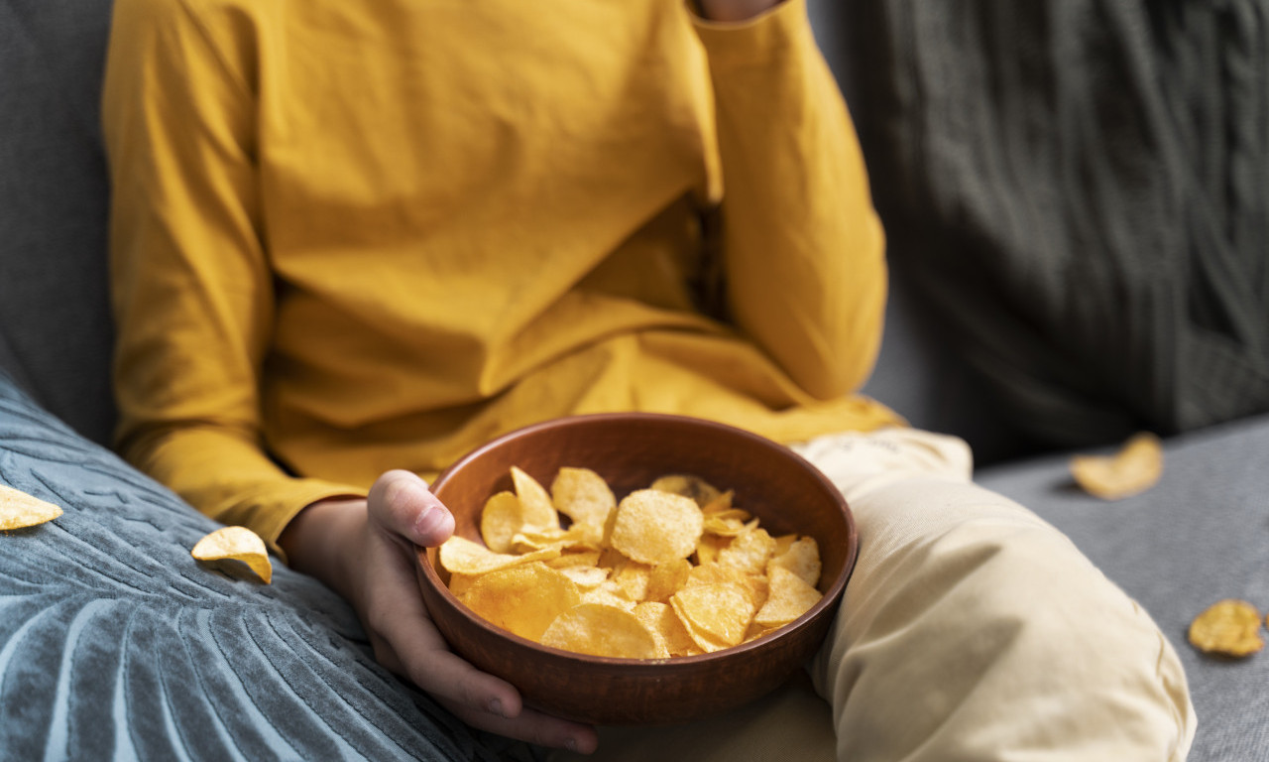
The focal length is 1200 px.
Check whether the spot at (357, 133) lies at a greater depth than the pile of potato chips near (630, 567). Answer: Yep.
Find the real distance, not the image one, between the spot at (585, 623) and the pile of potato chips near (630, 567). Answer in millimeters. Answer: Approx. 66 mm.
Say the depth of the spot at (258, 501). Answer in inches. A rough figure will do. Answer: Approx. 24 in.
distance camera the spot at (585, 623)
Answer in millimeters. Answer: Approx. 463 mm.
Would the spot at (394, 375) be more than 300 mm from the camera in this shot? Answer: Yep.
